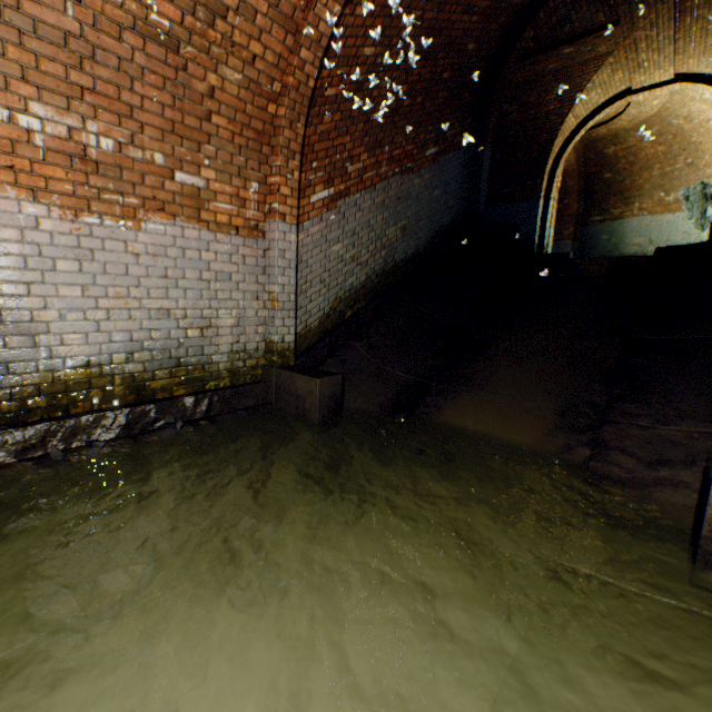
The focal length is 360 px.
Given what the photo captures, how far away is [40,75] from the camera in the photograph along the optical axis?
2.36 meters

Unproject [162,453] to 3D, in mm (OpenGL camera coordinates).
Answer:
(-1592, -803, -2936)

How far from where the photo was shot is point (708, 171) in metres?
10.6

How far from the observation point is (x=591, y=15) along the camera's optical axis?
6914 mm

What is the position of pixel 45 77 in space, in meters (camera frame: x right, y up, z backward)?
(-2.08, 1.86, -2.38)

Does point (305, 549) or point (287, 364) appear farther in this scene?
point (287, 364)

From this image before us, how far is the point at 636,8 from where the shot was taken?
264 inches

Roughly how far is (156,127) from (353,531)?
3.56 m

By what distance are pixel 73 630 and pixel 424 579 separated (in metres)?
1.86

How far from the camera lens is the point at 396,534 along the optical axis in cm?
261

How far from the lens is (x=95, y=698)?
1.50 metres

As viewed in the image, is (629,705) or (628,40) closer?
(629,705)

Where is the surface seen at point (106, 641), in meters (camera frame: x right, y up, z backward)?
(-1.23, -1.40, -1.75)

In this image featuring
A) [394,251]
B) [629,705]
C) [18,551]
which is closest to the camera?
[629,705]

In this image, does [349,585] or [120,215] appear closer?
[349,585]

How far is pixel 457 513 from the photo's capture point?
279cm

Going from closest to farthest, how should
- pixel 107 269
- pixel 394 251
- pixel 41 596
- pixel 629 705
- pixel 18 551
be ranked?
pixel 629 705, pixel 41 596, pixel 18 551, pixel 107 269, pixel 394 251

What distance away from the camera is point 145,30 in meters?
2.63

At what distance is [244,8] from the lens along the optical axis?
2.91 meters

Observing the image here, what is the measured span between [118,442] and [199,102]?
116 inches

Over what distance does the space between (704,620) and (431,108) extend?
6.60 m

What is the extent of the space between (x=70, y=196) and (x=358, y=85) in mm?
3400

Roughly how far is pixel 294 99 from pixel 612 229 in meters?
14.6
